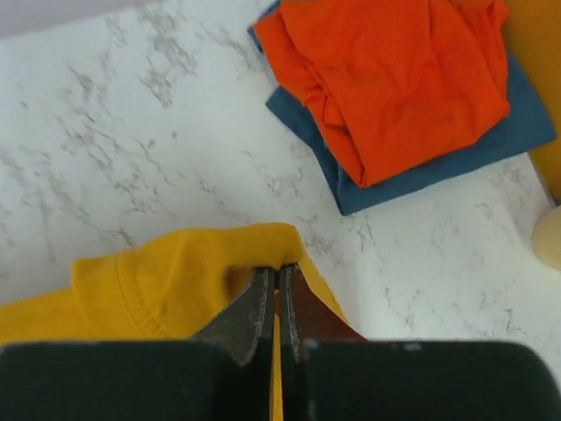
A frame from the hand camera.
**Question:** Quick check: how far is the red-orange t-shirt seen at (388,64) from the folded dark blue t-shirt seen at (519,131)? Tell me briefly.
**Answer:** 153 mm

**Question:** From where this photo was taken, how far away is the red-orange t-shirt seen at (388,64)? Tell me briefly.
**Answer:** About 401 mm.

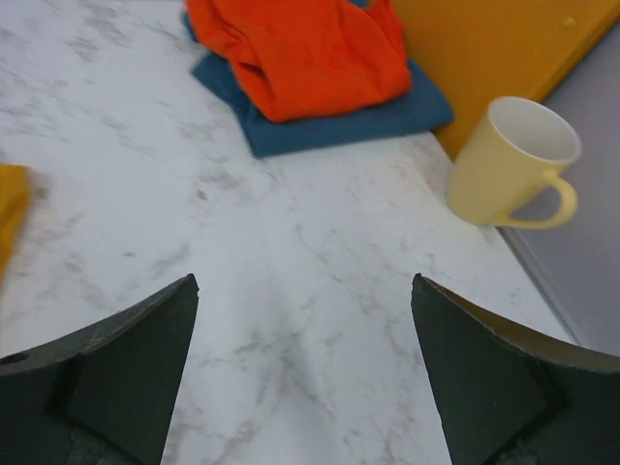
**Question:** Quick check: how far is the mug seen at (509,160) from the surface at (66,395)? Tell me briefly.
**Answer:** 325 mm

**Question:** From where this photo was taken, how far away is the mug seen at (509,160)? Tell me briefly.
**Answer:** About 304 mm.

